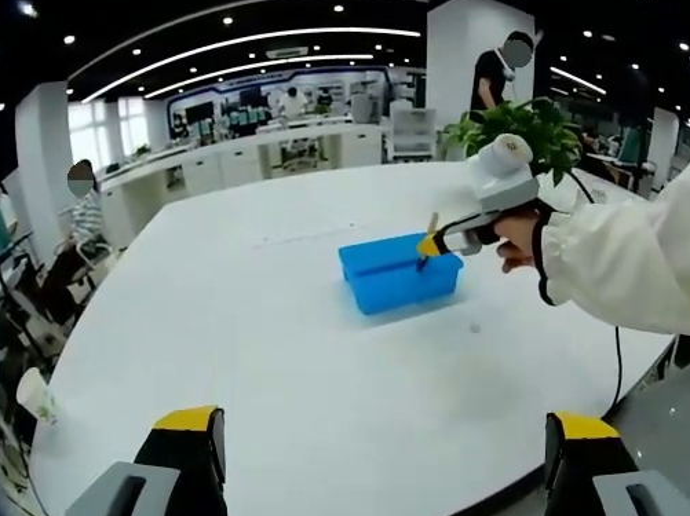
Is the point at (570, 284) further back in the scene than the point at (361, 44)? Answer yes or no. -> No.
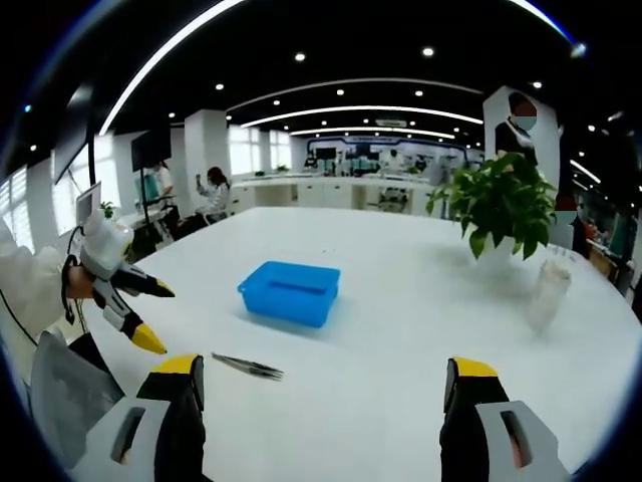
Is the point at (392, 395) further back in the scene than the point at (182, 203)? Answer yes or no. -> No.
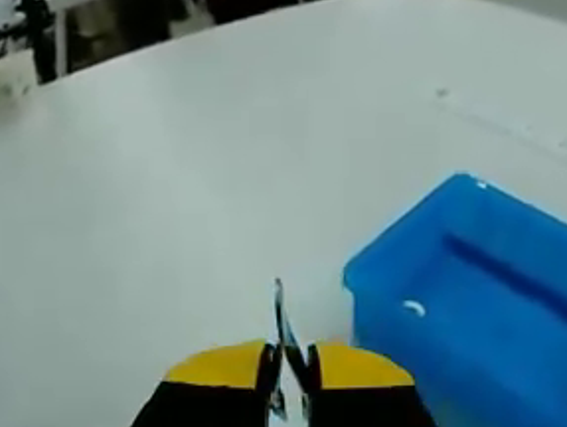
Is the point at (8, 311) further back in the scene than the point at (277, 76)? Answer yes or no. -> No.
